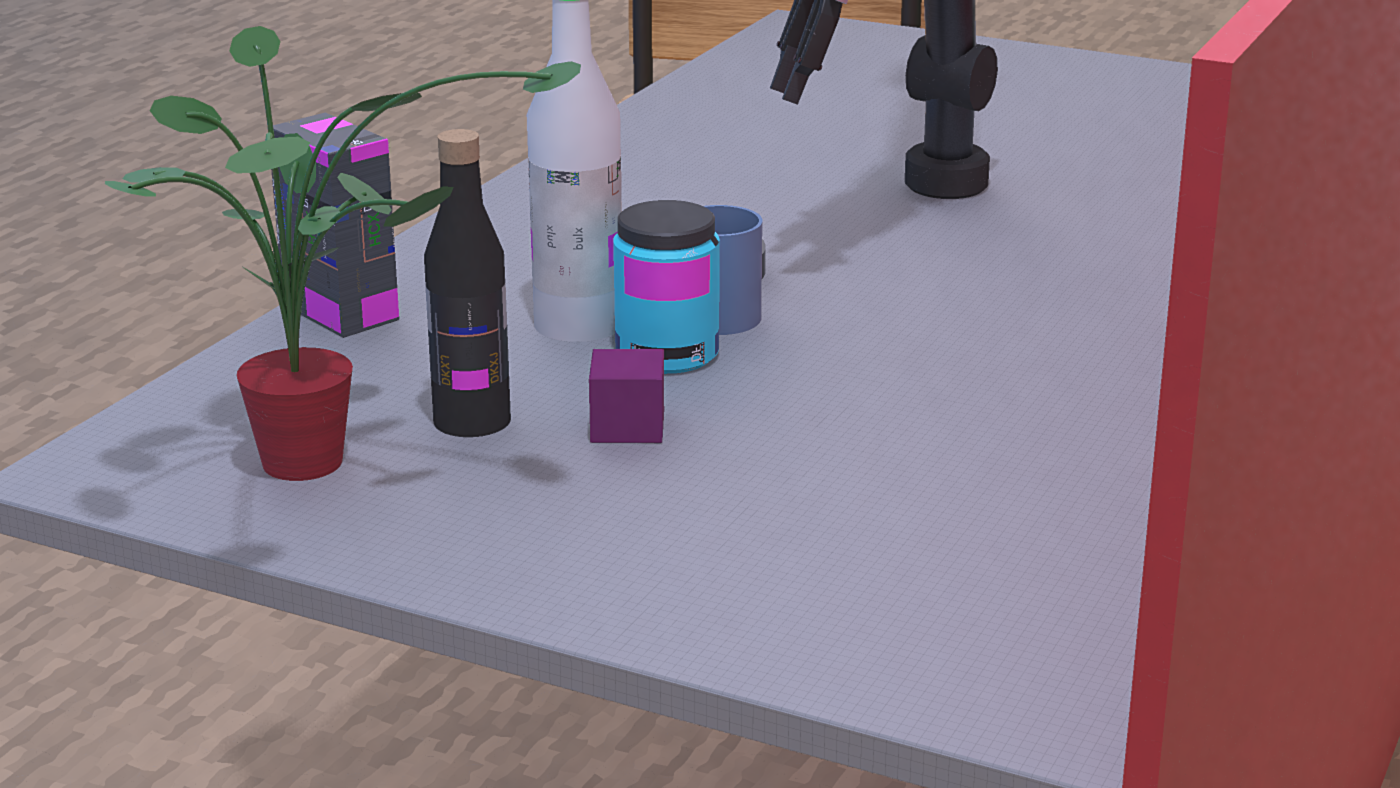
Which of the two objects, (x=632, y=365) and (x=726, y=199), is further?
(x=726, y=199)

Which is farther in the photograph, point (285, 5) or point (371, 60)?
point (285, 5)

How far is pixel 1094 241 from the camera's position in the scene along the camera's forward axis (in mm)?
2078

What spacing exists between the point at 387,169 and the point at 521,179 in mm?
387

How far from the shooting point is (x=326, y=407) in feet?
5.318

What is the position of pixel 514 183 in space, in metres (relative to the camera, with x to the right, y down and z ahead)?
(-0.184, -0.208, 2.221)

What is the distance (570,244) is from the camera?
183.6 centimetres

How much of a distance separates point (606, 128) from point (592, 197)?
0.058 metres

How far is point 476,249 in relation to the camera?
5.424ft

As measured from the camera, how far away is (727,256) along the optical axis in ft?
6.087

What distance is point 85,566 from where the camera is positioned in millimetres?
2914

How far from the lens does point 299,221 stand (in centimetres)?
158.6

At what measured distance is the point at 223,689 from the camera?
265.0 cm

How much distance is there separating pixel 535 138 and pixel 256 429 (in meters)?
0.349

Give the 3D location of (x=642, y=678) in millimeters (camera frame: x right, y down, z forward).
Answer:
(-36, 179, 1413)

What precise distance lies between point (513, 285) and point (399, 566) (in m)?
0.501

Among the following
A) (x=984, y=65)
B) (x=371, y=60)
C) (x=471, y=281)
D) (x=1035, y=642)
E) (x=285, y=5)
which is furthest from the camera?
(x=285, y=5)
